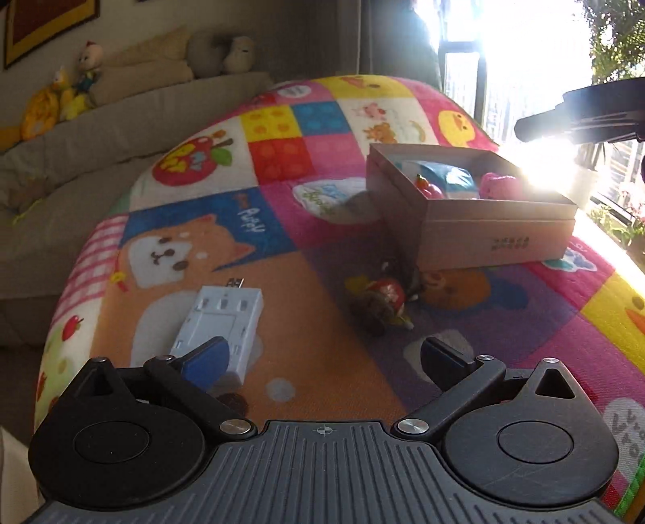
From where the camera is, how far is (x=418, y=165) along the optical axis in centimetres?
31.7

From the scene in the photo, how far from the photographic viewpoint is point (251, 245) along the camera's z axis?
0.301 metres

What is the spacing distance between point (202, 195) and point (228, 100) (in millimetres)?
853

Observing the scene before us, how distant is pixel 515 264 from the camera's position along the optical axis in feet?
0.865

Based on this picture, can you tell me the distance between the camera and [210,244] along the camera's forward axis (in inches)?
11.95

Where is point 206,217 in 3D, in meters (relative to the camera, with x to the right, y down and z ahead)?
(-0.147, -0.062, 0.358)

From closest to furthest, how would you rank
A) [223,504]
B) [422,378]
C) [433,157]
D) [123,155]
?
[223,504], [422,378], [433,157], [123,155]

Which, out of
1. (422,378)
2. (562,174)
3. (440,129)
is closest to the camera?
(422,378)

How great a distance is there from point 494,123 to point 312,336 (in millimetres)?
2996

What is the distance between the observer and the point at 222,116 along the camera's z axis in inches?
20.95

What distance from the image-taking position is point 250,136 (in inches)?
18.58

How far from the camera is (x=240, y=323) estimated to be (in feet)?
0.616

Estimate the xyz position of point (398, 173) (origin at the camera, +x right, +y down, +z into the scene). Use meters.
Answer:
(0.073, -0.089, 0.276)

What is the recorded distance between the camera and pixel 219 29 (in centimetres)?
96.1

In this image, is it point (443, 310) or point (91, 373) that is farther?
point (443, 310)

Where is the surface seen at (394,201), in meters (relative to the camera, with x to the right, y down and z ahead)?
(0.071, -0.064, 0.289)

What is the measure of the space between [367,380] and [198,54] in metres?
1.338

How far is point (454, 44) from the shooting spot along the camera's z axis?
2.280 meters

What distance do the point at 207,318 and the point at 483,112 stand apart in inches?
120.92

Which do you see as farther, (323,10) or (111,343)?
(323,10)

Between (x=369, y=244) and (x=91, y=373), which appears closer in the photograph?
(x=91, y=373)

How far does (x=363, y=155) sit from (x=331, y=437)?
1.717 ft

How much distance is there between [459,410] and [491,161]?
0.429m
